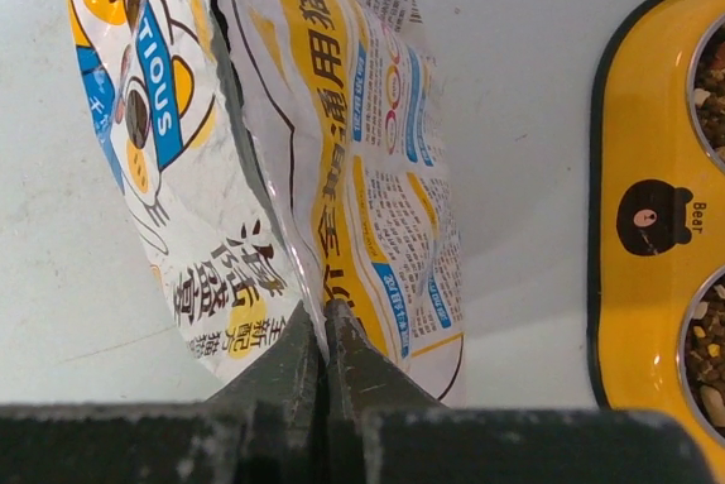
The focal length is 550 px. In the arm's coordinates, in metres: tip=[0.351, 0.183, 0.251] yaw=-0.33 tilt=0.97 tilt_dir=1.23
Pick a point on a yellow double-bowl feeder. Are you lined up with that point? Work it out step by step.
Yellow double-bowl feeder: pixel (687, 223)
Going straight down, the gripper lands at: (322, 300)
Offset right in the picture ~ 0.236 m
Offset up in the picture ~ 0.047 m
Picture right, in the arm's axes = (cos(yaw), sin(yaw)) = (cos(-0.33), sin(-0.33)) = (0.946, -0.324)
Picture up, in the arm's axes = (-sin(yaw), cos(yaw)) = (0.324, 0.946)
Move = offset right * picture right + offset up * picture up = 0.236 * (0.946, -0.324) + 0.047 * (0.324, 0.946) = (0.238, -0.032) m
Target = tip + move = (0.351, 0.183) + (0.238, -0.032) = (0.589, 0.151) m
Length of the move = sqrt(0.238**2 + (-0.032)**2) = 0.240 m
Lined up (within 0.02 m)? 0.240 >= 0.02, so no
